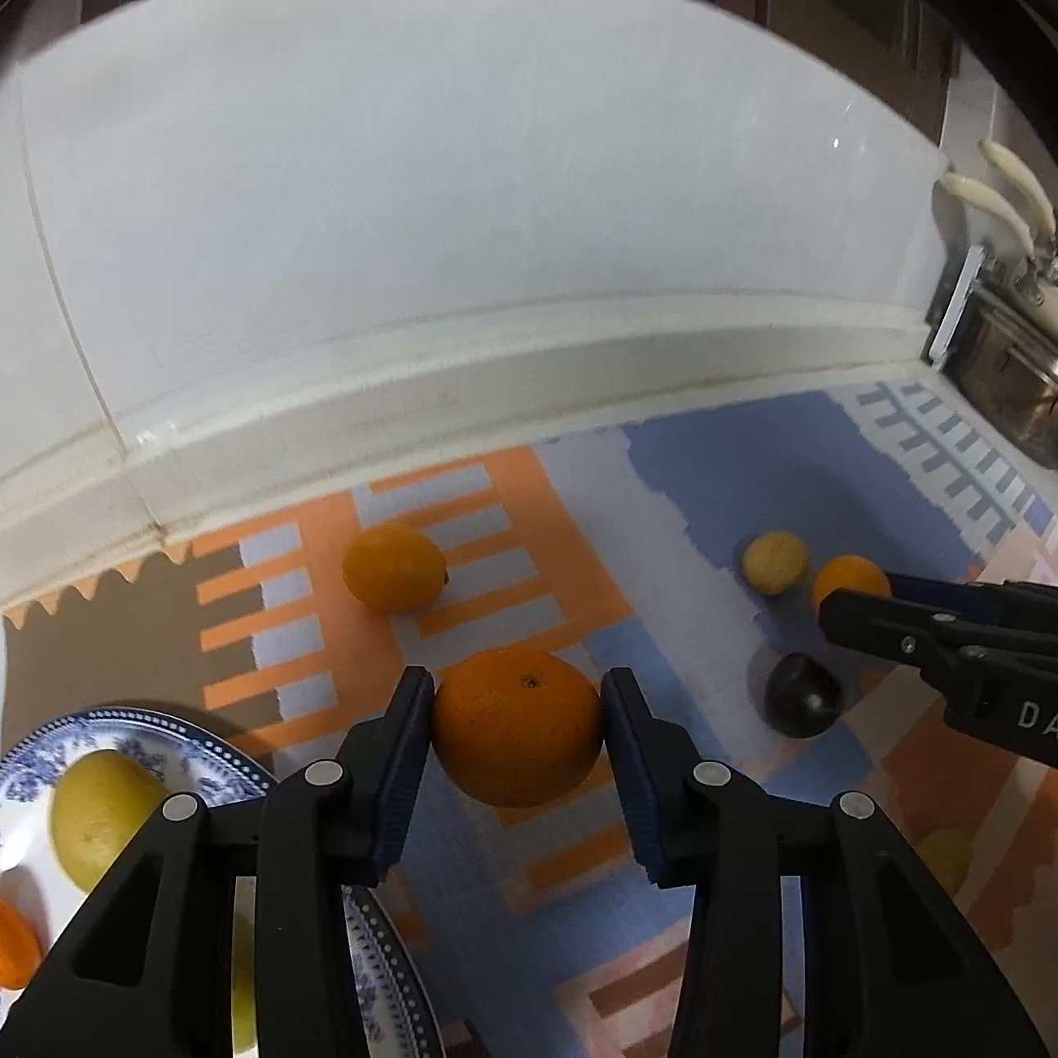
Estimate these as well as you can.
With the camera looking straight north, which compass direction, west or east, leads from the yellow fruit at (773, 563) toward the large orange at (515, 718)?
west
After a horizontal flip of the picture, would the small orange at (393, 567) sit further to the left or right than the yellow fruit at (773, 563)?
right
